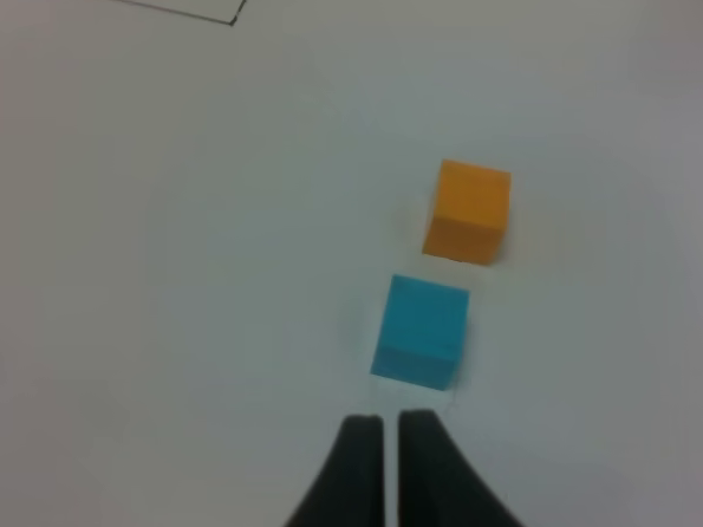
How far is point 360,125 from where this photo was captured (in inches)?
18.45

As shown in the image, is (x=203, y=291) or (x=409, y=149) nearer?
(x=203, y=291)

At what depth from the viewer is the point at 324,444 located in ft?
1.128

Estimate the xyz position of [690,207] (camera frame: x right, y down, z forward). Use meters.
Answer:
(0.214, -0.035, 0.453)

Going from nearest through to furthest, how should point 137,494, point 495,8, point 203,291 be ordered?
point 137,494 < point 203,291 < point 495,8

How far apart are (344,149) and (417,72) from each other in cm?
9.3

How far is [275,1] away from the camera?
20.97 inches

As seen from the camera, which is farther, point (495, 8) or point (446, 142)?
point (495, 8)

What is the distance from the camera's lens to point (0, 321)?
1.201 ft

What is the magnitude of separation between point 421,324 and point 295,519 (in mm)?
267

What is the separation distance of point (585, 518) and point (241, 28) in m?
0.385

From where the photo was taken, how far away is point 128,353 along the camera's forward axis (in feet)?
1.187

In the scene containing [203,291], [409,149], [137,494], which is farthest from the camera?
[409,149]

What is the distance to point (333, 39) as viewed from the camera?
51.5cm

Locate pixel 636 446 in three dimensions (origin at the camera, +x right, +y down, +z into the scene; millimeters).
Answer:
(143, 91, 358)

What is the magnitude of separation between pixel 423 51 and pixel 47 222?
281 mm

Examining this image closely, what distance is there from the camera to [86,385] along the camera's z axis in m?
0.350

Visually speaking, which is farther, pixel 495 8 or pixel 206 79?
pixel 495 8

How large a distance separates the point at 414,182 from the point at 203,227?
0.132 m

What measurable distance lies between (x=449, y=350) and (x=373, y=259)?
0.087 metres

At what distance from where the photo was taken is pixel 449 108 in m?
0.486

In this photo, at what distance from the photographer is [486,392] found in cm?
36.9

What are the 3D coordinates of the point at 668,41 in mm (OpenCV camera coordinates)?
(240, -168, 547)
